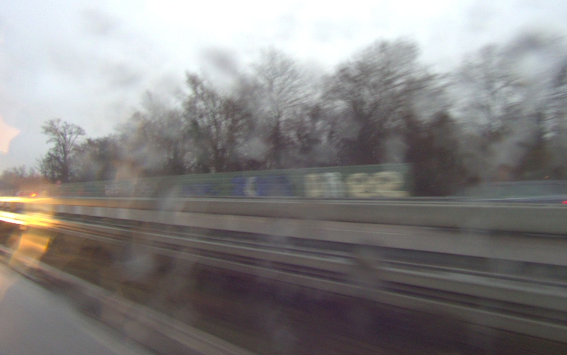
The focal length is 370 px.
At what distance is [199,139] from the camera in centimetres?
3886

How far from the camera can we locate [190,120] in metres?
39.7

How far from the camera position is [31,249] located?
30.1 feet

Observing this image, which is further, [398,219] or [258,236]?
[258,236]

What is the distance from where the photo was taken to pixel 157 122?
137 feet

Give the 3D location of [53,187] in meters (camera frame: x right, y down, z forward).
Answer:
(-41.57, 1.84, 69.91)

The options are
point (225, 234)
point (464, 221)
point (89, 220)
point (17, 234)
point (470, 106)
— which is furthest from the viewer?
point (470, 106)

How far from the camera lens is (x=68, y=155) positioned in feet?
220

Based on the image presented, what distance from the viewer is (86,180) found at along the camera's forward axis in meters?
63.8

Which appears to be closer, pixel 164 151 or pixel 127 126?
pixel 127 126

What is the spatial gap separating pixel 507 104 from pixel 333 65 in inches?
1480

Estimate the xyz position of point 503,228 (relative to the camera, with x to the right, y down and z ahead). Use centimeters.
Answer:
(156, 35, 258)

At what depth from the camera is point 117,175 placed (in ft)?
168

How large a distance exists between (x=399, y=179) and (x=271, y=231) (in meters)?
11.6

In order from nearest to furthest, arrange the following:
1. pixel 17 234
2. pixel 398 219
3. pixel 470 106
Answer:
pixel 398 219 < pixel 17 234 < pixel 470 106

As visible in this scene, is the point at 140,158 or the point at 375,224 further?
the point at 140,158

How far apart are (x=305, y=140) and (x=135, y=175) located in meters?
23.1

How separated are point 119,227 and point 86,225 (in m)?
0.99

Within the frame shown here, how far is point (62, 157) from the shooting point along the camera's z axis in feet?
244

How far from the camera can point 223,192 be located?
31366 millimetres

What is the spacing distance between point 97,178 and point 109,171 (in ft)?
6.12

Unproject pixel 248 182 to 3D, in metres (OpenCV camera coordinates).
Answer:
(-2.67, 0.35, 29.00)

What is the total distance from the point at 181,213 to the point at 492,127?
35.6 m
